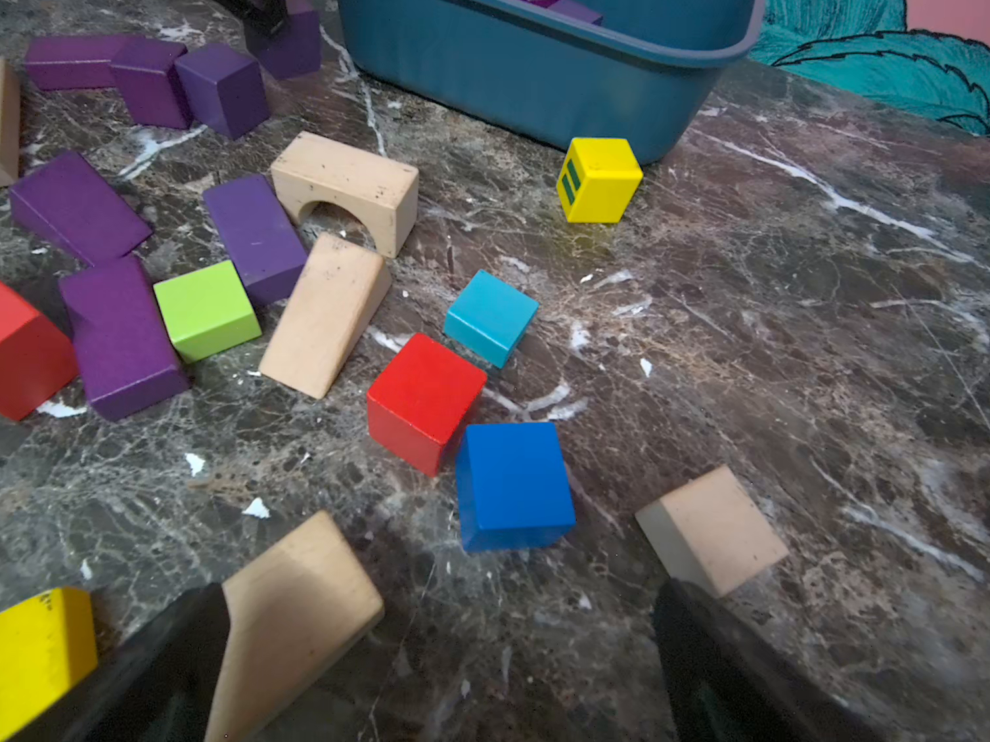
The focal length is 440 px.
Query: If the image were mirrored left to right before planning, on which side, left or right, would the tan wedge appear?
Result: right
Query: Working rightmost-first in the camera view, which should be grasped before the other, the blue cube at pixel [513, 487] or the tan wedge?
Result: the blue cube
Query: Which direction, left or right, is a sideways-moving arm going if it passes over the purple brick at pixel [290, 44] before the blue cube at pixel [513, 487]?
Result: right
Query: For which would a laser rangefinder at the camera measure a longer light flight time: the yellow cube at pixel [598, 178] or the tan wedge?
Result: the yellow cube
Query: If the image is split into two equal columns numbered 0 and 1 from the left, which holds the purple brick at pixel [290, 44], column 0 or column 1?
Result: column 0
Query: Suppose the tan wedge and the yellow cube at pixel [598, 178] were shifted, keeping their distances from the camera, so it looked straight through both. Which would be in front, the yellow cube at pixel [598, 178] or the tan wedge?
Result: the tan wedge
